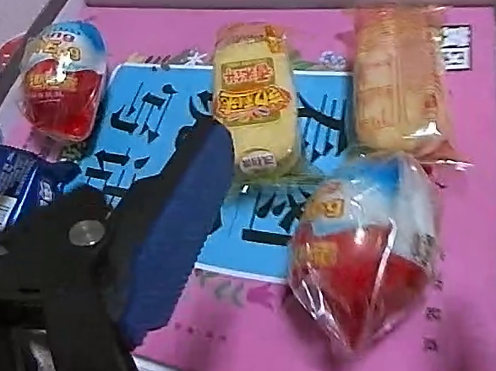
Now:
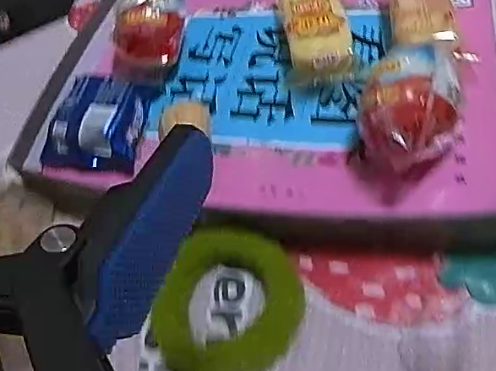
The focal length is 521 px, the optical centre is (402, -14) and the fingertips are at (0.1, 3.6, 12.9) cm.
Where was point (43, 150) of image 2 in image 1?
out of view
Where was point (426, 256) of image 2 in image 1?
out of view
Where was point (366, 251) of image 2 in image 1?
out of view
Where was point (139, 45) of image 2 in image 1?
[46, 114]
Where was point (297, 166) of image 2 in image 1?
[220, 299]
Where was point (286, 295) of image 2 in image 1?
out of view
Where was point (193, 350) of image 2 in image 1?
out of view
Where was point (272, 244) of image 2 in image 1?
out of view
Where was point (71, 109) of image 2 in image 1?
out of view
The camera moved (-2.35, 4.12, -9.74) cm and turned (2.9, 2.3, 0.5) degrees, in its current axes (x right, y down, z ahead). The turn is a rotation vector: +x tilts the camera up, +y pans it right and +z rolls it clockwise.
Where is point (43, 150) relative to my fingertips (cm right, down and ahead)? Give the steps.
In image 1: out of view, so can't triangulate
Estimated depth ≈ 25.4 cm
Right of the camera ≈ -22.3 cm
Down from the camera ≈ 10.2 cm
Offset = (right, down, depth) − fingertips = (-22.3, 10.2, 25.4) − (0.1, 3.6, 12.9) = (-22.4, 6.6, 12.5) cm
Between the fingers? no
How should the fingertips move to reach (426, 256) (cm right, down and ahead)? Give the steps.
In image 1: out of view, so can't triangulate
Estimated depth ≈ 22.0 cm
Right of the camera ≈ 1.1 cm
Down from the camera ≈ 12.7 cm
Offset = (right, down, depth) − fingertips = (1.1, 12.7, 22.0) − (0.1, 3.6, 12.9) = (1.0, 9.1, 9.1) cm
Between the fingers? no
